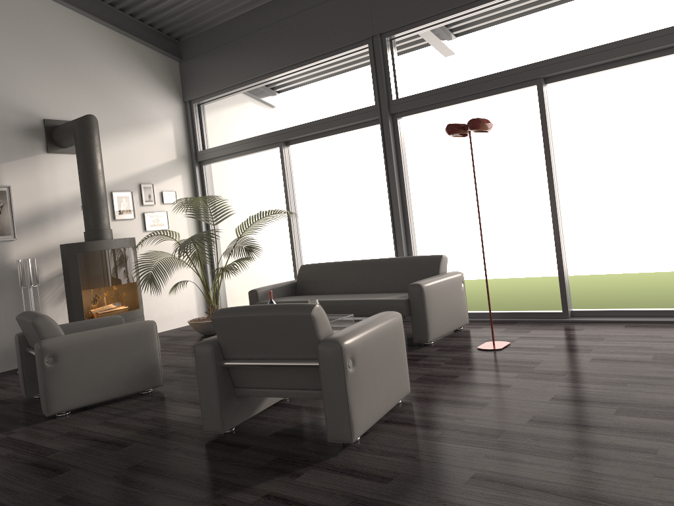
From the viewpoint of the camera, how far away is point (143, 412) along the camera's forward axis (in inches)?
153

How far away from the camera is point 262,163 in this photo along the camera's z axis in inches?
367

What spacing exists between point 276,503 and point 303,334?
0.83m

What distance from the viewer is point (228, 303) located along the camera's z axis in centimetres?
850

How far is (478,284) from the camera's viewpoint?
28.6ft

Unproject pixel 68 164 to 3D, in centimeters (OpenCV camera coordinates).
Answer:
(-311, -77, 677)

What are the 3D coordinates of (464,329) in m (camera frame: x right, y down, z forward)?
(1.19, 0.93, 5.44)

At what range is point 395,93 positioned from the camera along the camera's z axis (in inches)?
248

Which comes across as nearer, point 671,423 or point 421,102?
point 671,423

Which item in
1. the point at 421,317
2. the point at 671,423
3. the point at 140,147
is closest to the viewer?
the point at 671,423

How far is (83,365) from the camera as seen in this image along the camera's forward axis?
13.5 ft

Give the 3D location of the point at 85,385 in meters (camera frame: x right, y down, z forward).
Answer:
(-1.77, 1.09, 4.11)

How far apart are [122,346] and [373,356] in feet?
7.00

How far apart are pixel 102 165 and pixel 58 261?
1212 millimetres

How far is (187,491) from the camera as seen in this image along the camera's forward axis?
2.58 meters

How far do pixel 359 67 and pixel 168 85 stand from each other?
109 inches

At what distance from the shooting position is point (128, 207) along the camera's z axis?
7.32m

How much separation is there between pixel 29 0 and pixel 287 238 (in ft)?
16.0

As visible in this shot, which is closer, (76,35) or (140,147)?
(76,35)

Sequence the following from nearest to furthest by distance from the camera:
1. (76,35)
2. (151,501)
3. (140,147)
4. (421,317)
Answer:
(151,501) < (421,317) < (76,35) < (140,147)

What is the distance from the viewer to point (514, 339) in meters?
4.79

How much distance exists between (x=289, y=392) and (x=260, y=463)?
0.43m

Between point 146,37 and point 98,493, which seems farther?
point 146,37
